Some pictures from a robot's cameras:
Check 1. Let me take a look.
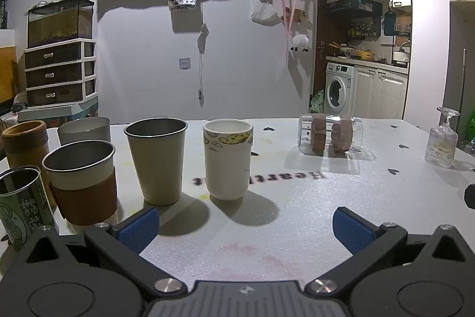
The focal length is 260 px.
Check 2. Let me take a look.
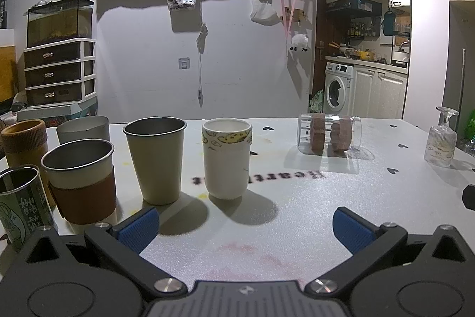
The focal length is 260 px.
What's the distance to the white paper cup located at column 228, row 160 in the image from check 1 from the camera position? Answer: approximately 315mm
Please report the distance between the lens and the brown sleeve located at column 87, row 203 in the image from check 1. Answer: approximately 213mm
